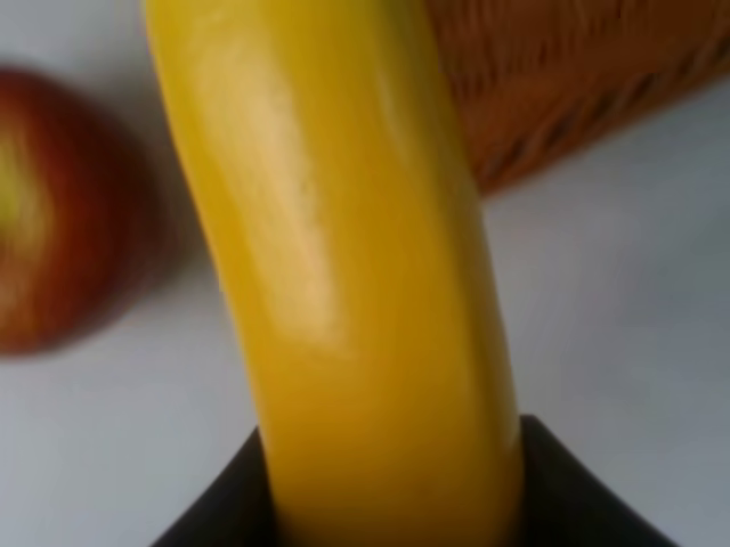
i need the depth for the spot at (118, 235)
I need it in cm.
17.9 cm or so.
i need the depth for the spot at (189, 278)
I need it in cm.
23.8 cm or so.
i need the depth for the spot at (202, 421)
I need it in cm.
24.2 cm or so.
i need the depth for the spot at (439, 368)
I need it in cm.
8.0 cm or so.
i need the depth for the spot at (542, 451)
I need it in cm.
9.1 cm or so.
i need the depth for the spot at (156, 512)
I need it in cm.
24.2 cm or so.
